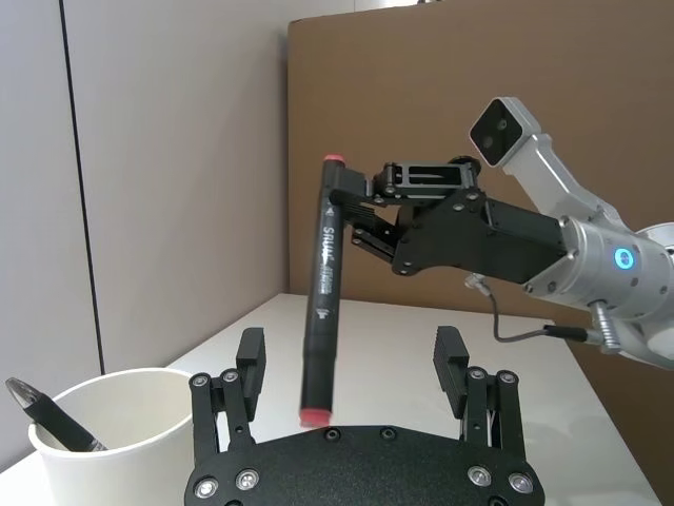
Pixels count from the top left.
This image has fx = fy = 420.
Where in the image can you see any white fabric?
I can't tell, because I don't see any white fabric.
So how far away from us is point (x=283, y=245) in this picture?
Around 882 mm.
Point to a pen.
(x=321, y=296)
At which pixel can you see the cup, and how far away, in millimetres?
(x=117, y=432), 265 mm
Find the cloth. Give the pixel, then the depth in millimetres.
No cloth in view, so I can't say.
